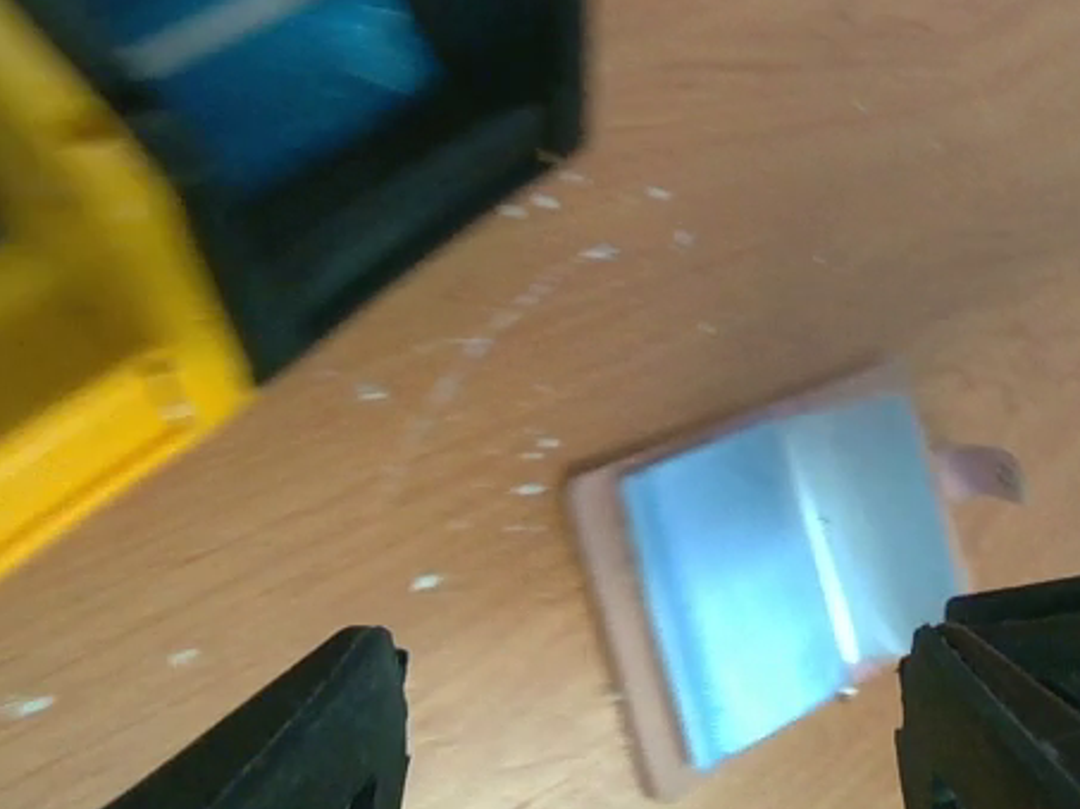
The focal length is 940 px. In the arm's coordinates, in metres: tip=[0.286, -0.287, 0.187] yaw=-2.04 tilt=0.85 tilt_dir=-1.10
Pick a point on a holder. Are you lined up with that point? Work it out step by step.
Holder: pixel (768, 573)
Going straight down, the gripper lands at: (270, 606)
Offset right in the image ~ 0.156 m
Offset up in the image ~ 0.006 m
Image right, in the arm's axes = (cos(yaw), sin(yaw)) = (cos(-2.04), sin(-2.04)) = (-0.452, -0.892)
Image up, in the arm's axes = (-sin(yaw), cos(yaw)) = (0.892, -0.452)
Move = offset right * image right + offset up * image up = 0.156 * (-0.452, -0.892) + 0.006 * (0.892, -0.452) = (-0.065, -0.142) m
Target = tip + move = (0.286, -0.287) + (-0.065, -0.142) = (0.221, -0.429) m
Length of the move = sqrt((-0.065)**2 + (-0.142)**2) = 0.156 m
Lined up (within 0.02 m)? 0.156 >= 0.02, so no
